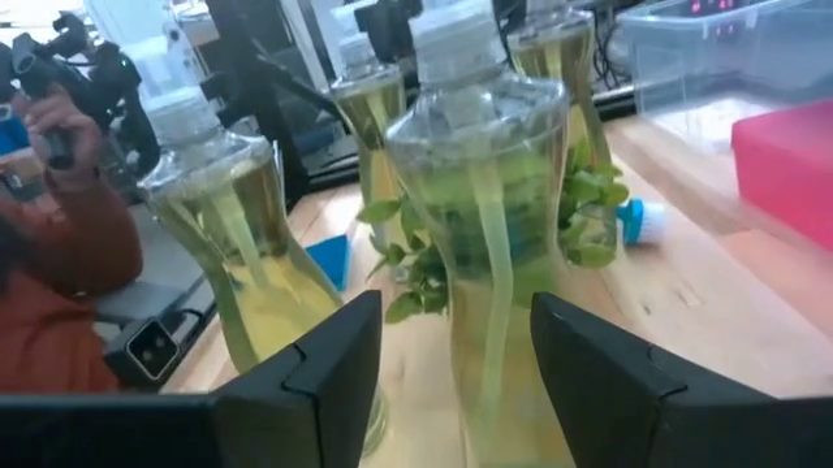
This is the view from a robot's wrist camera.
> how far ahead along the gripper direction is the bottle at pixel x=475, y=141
1.1 inches
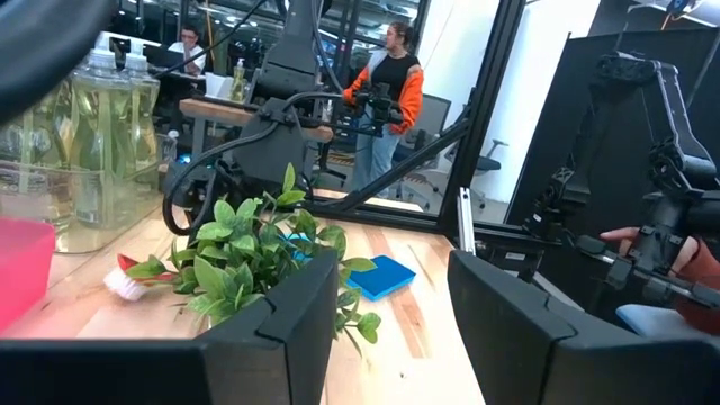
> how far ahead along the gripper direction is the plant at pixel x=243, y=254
4.7 inches
